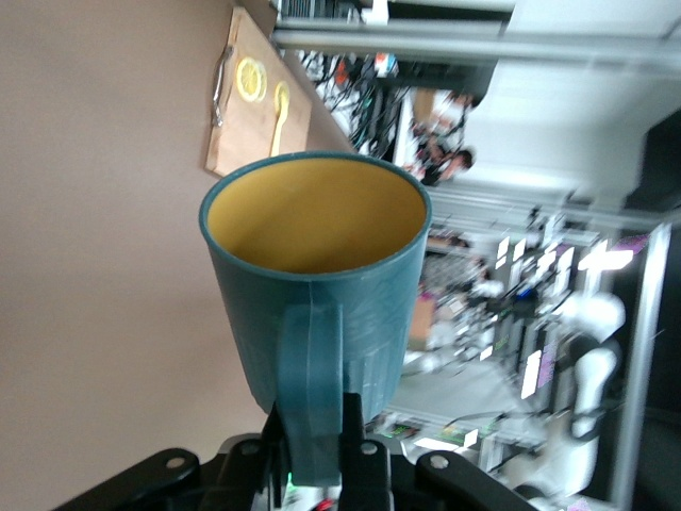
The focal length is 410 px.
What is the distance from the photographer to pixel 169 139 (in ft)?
1.64

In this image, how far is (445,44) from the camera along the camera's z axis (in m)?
0.66

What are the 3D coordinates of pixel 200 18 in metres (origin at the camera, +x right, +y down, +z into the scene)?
(-0.183, -0.308, 0.521)

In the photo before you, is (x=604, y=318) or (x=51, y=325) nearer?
(x=51, y=325)

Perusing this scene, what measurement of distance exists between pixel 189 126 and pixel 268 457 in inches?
20.11

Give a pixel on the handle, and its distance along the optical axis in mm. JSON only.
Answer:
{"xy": [311, 395], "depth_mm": 111}

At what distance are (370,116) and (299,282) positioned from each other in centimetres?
143.1

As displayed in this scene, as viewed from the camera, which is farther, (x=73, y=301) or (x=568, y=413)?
(x=568, y=413)

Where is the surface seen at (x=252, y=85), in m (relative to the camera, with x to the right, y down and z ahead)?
(-0.143, -0.274, 0.645)

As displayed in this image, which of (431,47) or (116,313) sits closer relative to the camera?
(116,313)

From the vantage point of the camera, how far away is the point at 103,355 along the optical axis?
45.0 centimetres

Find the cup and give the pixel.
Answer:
(319, 266)

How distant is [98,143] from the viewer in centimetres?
40.0

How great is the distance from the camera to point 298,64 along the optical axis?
2.727 ft

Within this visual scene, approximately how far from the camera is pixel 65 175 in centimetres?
37.1

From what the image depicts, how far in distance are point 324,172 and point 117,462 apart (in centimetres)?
50.7

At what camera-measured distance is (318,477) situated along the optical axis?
0.14 meters

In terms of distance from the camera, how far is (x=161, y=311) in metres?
0.54

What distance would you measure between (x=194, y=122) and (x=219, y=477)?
525 millimetres
